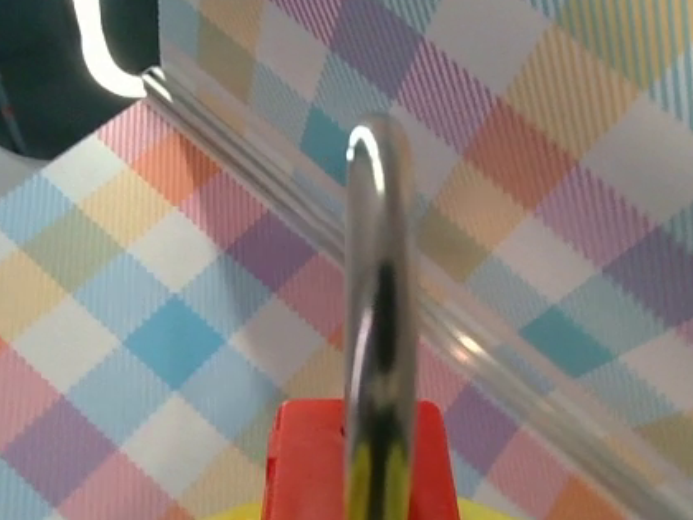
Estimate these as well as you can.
Prompt: Camera distance of the spot at pixel (x=193, y=289)?
[A] 125.8 cm [B] 71.0 cm
Response: B

Prompt: Now find how far the spot at pixel (x=570, y=96) is from the spot at pixel (x=512, y=309).
[A] 41.9 cm [B] 18.2 cm [C] 27.6 cm
Response: C

Prompt: How far away from the viewer does the spot at pixel (x=622, y=250) sit?
[A] 57.1 cm [B] 34.3 cm
Response: A

Prompt: camera to the spot at pixel (x=512, y=309) distance pls
[A] 17.8 cm [B] 71.7 cm [C] 35.7 cm [D] 144.0 cm
Response: B

Prompt: Along the viewing direction, how far away is the spot at pixel (x=266, y=53)?
[A] 69.4 cm [B] 109.4 cm
Response: A

